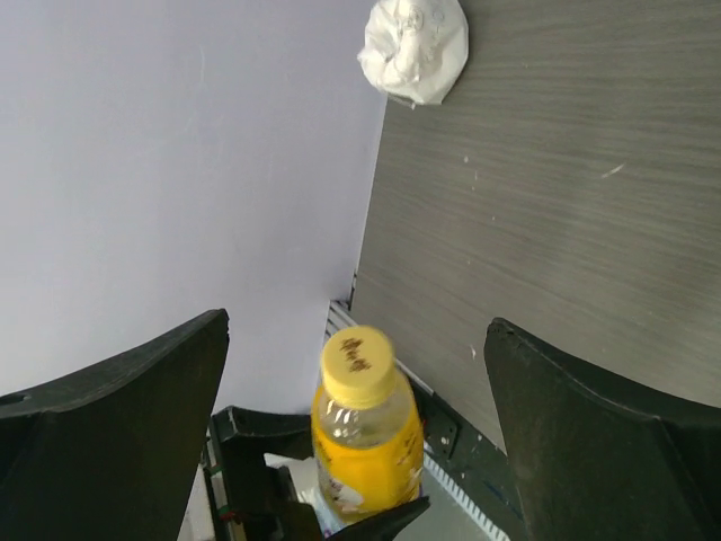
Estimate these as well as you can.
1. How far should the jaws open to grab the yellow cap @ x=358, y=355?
about 2.8 centimeters
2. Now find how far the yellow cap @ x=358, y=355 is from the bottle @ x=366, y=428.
about 4.3 centimeters
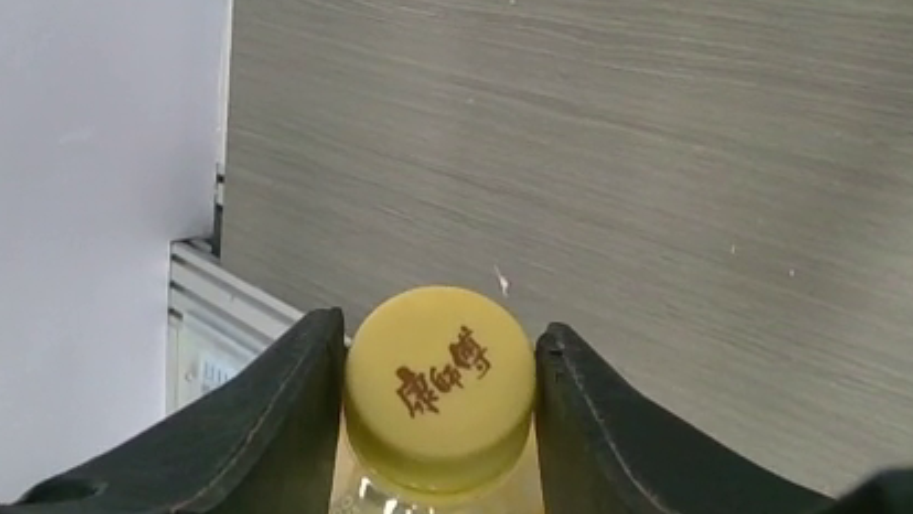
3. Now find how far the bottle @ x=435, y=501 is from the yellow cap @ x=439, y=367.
about 2.3 centimeters
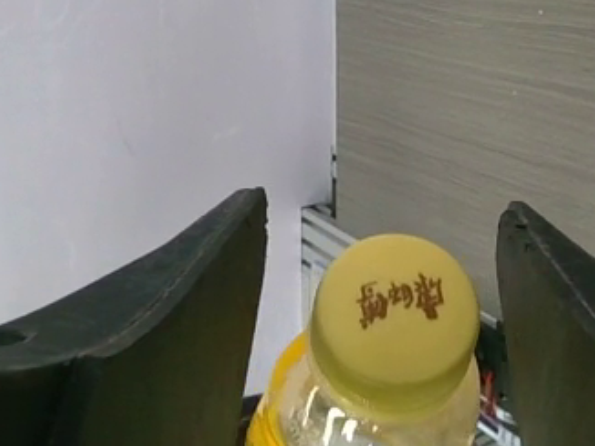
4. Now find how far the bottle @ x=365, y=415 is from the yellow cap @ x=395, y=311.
about 2.3 centimeters
